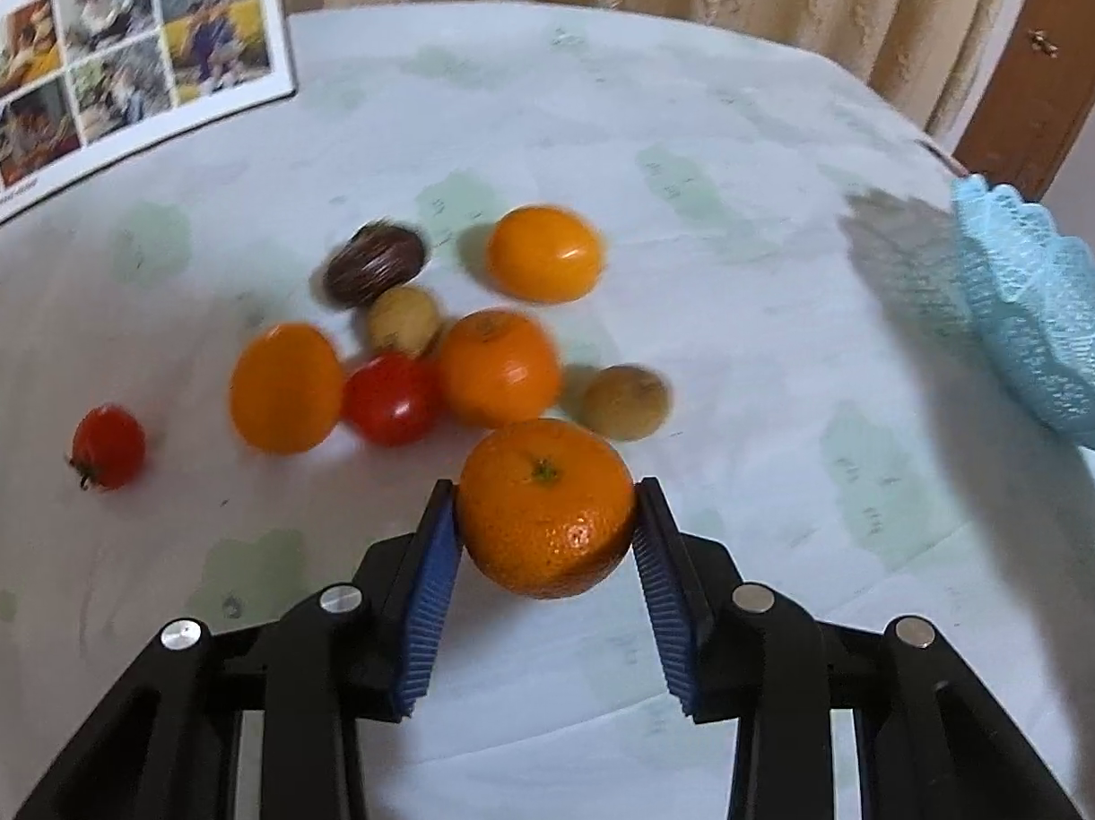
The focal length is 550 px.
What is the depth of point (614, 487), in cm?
10.7
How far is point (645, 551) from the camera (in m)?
0.102
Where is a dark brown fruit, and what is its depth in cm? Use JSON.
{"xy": [380, 256], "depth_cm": 18.0}
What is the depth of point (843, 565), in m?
0.157
